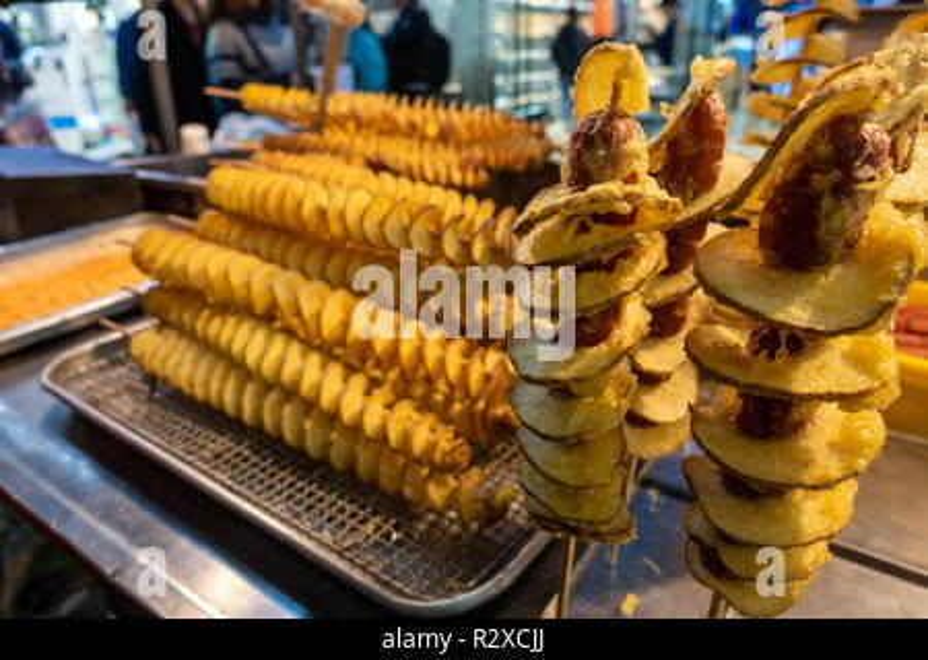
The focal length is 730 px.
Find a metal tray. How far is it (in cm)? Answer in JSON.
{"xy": [302, 491], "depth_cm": 58.4}
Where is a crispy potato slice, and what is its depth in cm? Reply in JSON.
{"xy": [813, 289], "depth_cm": 25.6}
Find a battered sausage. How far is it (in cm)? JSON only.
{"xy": [823, 194], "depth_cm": 24.6}
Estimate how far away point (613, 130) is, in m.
0.263
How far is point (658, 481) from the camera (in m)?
0.588
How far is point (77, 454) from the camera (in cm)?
63.3
